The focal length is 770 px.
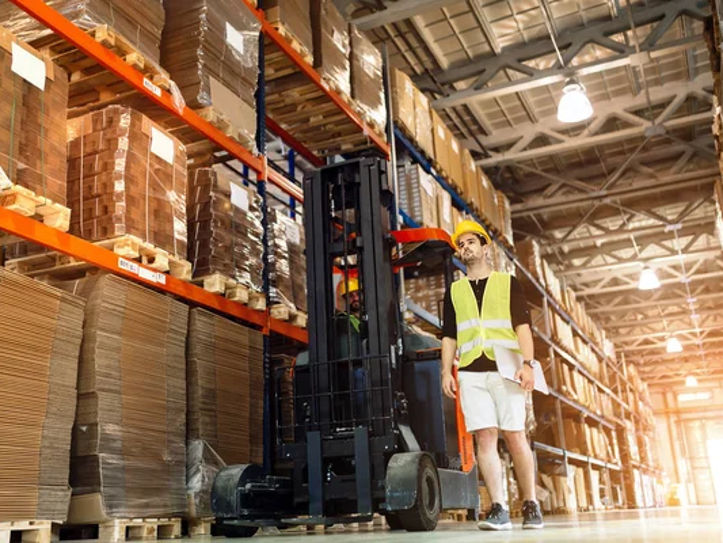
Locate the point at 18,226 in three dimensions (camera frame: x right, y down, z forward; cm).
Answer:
(-173, -23, 386)

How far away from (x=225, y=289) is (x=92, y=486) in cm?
187

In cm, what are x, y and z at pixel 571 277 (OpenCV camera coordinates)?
(550, 16, 2015)

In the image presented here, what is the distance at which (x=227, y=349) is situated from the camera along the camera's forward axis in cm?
533

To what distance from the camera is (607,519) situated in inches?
233

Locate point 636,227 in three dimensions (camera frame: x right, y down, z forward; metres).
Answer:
(6.19, -0.99, 17.33)

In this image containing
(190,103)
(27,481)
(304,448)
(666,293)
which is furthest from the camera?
(666,293)

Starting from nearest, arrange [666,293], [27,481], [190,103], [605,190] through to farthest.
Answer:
[27,481] → [190,103] → [605,190] → [666,293]

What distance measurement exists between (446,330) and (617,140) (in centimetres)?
967

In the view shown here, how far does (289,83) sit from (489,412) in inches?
156

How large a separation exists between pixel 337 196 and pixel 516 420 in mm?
1797

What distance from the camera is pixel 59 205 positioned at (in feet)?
13.4

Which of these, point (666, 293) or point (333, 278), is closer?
point (333, 278)

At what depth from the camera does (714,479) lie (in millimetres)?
33153

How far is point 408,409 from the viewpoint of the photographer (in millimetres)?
4659

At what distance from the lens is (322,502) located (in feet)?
13.7

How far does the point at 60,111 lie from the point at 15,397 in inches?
68.2

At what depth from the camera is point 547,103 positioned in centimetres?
1258

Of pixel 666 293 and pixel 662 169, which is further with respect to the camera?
pixel 666 293

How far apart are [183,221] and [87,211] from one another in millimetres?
675

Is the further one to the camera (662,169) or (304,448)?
(662,169)

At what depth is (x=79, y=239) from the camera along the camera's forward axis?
13.9 ft

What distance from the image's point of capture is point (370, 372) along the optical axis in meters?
4.39
